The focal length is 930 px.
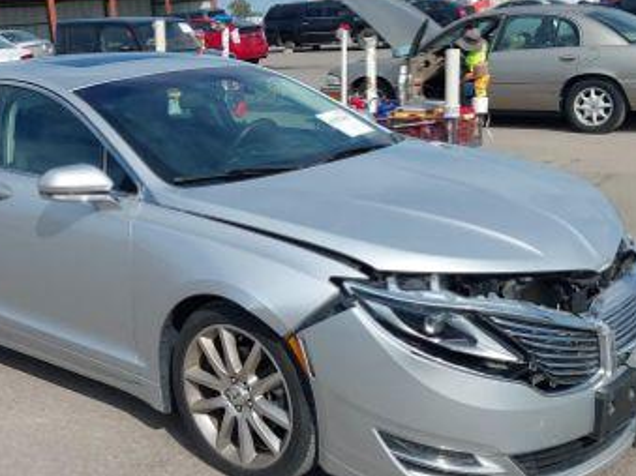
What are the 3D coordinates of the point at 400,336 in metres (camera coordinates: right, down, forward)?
(0.27, 0.32, 3.07)

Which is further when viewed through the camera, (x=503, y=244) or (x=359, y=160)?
(x=359, y=160)

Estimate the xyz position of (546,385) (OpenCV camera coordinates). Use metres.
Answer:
(0.75, 0.48, 3.15)

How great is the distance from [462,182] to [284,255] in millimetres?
1012

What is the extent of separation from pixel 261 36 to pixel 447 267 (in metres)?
24.8

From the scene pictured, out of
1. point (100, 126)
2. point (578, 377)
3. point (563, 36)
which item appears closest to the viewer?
point (578, 377)

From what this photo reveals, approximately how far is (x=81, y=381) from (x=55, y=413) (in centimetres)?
37

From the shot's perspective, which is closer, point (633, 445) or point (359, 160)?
point (633, 445)

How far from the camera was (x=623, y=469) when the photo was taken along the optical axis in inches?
144

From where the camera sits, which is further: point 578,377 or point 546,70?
point 546,70

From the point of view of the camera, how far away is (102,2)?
51149 millimetres

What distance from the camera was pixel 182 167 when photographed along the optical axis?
390 centimetres

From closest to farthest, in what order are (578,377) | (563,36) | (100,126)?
(578,377) → (100,126) → (563,36)

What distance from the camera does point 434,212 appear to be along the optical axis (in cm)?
350

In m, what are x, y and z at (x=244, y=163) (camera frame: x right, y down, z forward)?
(-0.32, -0.32, 4.05)

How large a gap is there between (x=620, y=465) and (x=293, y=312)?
1462 millimetres

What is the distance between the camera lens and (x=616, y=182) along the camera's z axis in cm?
875

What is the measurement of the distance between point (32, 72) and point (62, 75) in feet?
0.71

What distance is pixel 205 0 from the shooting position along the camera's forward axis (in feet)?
173

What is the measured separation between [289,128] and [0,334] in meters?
1.74

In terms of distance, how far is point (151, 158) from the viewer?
391cm

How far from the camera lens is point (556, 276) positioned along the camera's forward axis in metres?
3.31

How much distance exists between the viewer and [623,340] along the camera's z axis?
341 cm
